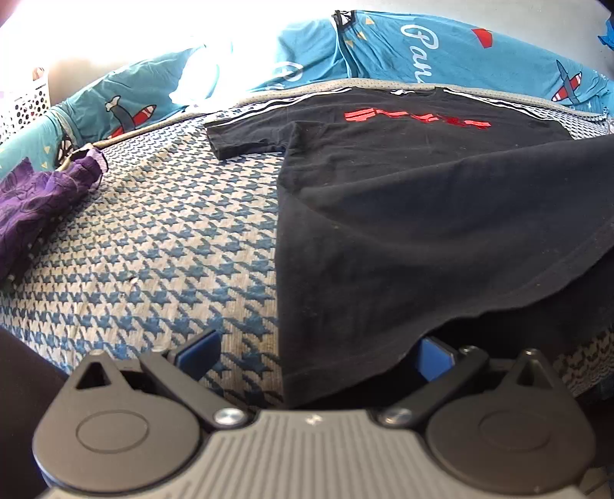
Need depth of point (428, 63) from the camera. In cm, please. 44.9 cm
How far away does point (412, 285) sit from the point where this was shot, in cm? 15.4 cm
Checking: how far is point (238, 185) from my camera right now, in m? 0.273 m
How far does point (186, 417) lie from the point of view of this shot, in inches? 2.2 in
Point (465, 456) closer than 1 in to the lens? no
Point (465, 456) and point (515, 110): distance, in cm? 57.6 cm
